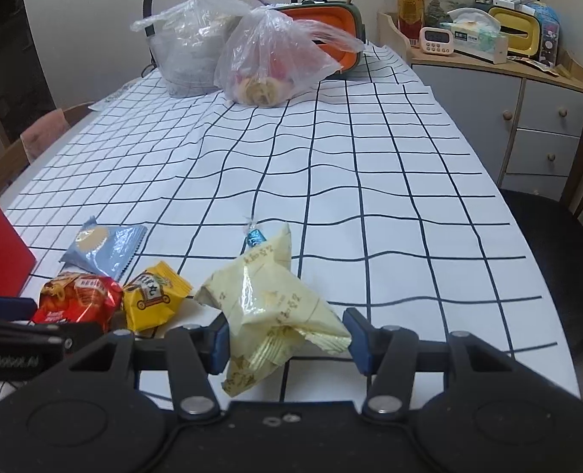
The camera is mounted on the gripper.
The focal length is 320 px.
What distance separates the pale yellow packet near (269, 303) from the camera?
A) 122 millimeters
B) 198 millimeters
A
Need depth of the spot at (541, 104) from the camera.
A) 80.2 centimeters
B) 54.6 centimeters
B
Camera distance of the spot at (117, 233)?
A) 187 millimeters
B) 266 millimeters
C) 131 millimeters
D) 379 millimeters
B
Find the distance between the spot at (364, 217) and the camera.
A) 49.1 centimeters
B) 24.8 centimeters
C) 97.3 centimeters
B
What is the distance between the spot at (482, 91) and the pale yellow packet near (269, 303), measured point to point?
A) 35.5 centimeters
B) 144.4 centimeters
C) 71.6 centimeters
C
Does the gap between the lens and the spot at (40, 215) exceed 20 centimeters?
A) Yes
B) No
A
